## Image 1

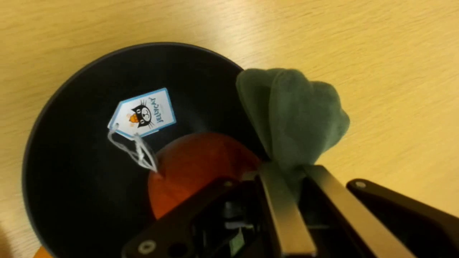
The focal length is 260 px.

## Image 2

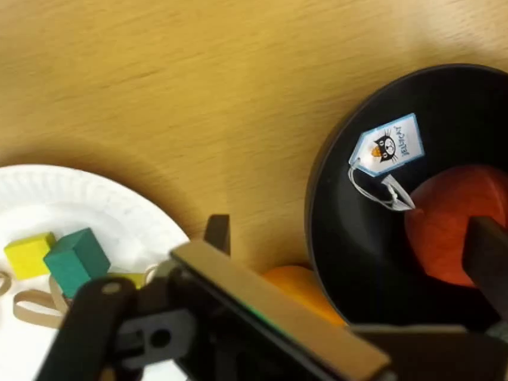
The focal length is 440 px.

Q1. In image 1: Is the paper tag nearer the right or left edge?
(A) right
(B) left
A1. (B) left

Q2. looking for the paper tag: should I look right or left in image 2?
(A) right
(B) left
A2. (A) right

